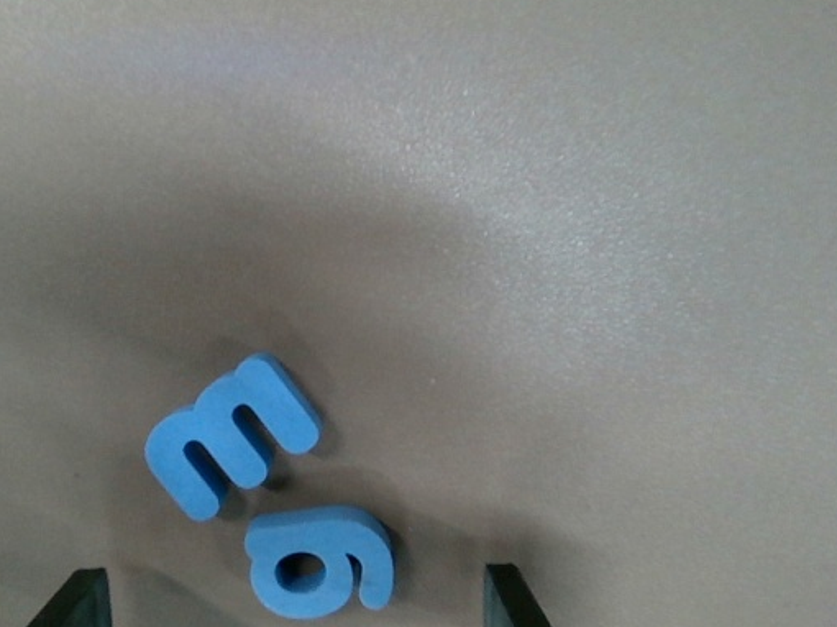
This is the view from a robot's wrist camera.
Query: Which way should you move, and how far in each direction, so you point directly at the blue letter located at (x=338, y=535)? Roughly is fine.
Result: In the wrist camera view, aligning the jaws with the blue letter located at (x=338, y=535) takes a move of 1 cm right and 2 cm up.
